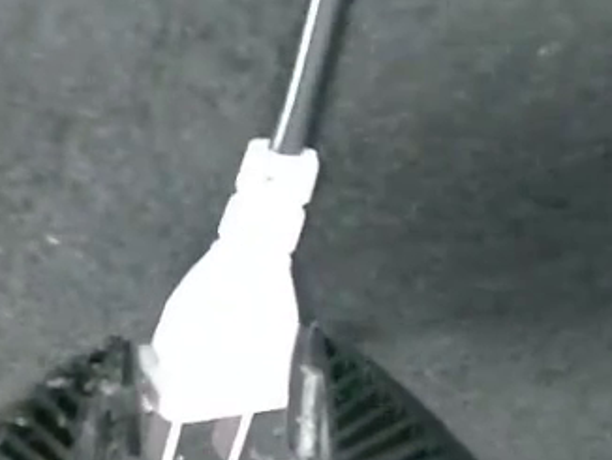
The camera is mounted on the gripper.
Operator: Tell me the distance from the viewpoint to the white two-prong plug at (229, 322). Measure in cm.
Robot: The camera is separated from the white two-prong plug at (229, 322) by 12.1 cm.
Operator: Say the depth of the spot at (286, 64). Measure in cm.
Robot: The depth at the spot at (286, 64) is 10.8 cm.
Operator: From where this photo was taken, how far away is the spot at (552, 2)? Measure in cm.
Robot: Relative to the camera, the spot at (552, 2) sits at a depth of 10.5 cm.
